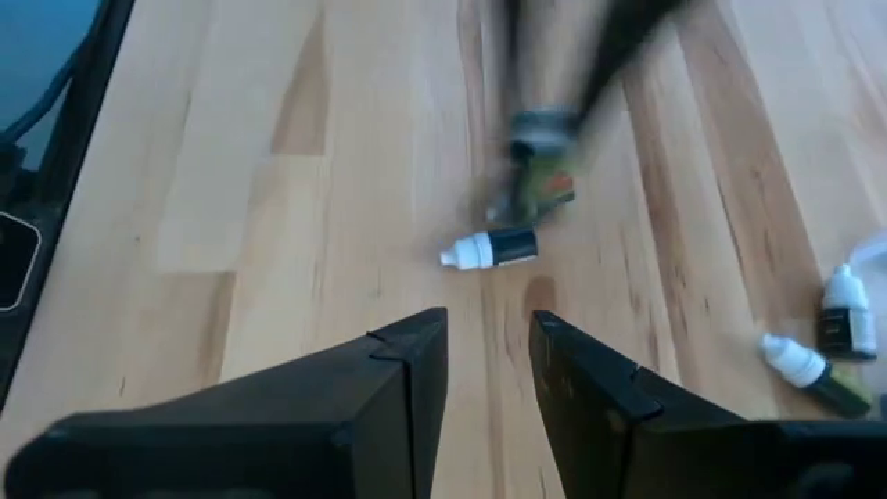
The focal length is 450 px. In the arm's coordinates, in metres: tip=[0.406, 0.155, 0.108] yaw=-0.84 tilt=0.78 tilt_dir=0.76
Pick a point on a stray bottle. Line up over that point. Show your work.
Stray bottle: pixel (846, 331)
Spot straight below the gripper: (482, 388)
Error right in the image ≈ 0.172 m
Error up in the image ≈ 0.024 m
Image right, in the arm's axes = (cos(yaw), sin(yaw)) = (cos(-0.84), sin(-0.84)) = (0.667, -0.745)
Image up, in the arm's axes = (-sin(yaw), cos(yaw)) = (0.745, 0.667)
Move = error right × image right + error up × image up = 0.172 × (0.667, -0.745) + 0.024 × (0.745, 0.667) = (0.133, -0.112) m
Target = tip + move = (0.406, 0.155) + (0.133, -0.112) = (0.539, 0.043) m
Distance to move = √(0.133² + (-0.112)²) = 0.174 m
Lined up before the move (within 0.02 m)? 0.174 ≥ 0.02, so no
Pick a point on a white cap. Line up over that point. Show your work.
White cap: pixel (793, 359)
Spot straight below the gripper: (482, 388)
Error right in the image ≈ 0.142 m
Error up in the image ≈ 0.011 m
Image right, in the arm's axes = (cos(yaw), sin(yaw)) = (cos(-0.84), sin(-0.84)) = (0.667, -0.745)
Image up, in the arm's axes = (-sin(yaw), cos(yaw)) = (0.745, 0.667)
Move = error right × image right + error up × image up = 0.142 × (0.667, -0.745) + 0.011 × (0.745, 0.667) = (0.103, -0.098) m
Target = tip + move = (0.406, 0.155) + (0.103, -0.098) = (0.509, 0.057) m
Distance to move = √(0.103² + (-0.098)²) = 0.142 m
Lined up before the move (within 0.02 m)? 0.142 ≥ 0.02, so no
